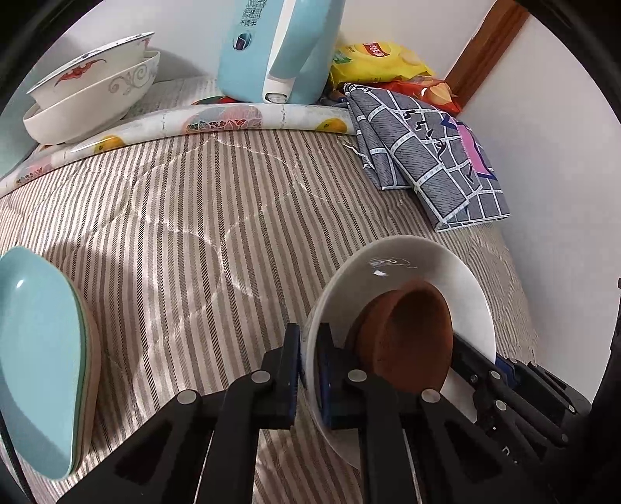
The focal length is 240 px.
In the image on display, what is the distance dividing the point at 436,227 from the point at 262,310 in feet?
0.608

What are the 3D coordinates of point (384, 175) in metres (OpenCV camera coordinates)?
(0.079, -0.097, 0.221)

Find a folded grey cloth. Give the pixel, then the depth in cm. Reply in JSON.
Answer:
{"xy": [427, 155], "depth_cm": 18.7}

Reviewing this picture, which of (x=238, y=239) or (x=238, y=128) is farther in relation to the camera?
(x=238, y=128)

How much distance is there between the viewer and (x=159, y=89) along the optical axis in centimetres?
22.0

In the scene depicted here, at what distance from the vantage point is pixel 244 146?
20.7 cm

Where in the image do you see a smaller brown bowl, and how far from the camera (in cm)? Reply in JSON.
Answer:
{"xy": [411, 341], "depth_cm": 11.6}

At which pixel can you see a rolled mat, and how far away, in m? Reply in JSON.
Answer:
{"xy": [194, 124], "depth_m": 0.181}

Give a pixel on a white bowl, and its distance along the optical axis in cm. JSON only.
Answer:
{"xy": [427, 271], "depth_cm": 13.0}

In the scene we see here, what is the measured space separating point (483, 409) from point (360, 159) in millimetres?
261

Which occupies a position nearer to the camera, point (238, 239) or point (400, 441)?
point (400, 441)

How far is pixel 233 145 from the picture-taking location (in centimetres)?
20.4

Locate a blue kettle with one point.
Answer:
(272, 50)

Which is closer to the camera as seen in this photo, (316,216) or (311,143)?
(316,216)

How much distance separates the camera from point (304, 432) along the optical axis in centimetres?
12.4

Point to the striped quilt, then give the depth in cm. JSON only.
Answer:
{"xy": [194, 233], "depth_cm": 15.8}

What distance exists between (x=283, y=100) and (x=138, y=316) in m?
0.248

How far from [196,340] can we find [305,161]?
0.612 feet

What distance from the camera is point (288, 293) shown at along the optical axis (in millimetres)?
161

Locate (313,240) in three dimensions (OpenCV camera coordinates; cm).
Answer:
(0.5, -2.2, 18.3)

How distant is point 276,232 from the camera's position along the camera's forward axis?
0.178 m

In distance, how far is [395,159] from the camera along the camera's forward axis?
0.209 m

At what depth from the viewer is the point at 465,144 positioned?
0.258 metres
